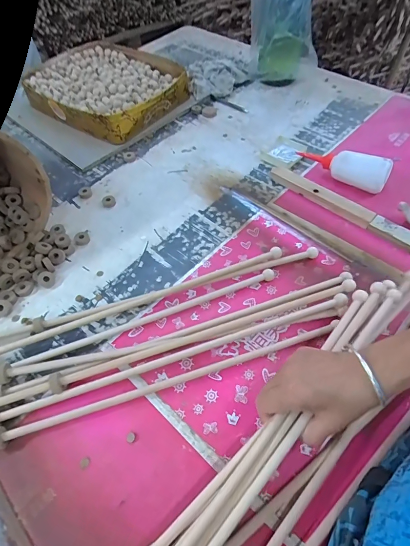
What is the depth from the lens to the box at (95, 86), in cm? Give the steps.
Edge pixels: (21, 78), (189, 94)
True span across the view ≈ 43.5 cm
Apparent span = sqrt((189 - 21)^2 + (94 - 78)^2) = 169 px
Focal length ≈ 330 px
Distance from the camera = focal length * true span / apparent span = 330 * 43.5 / 169 = 84.9 cm
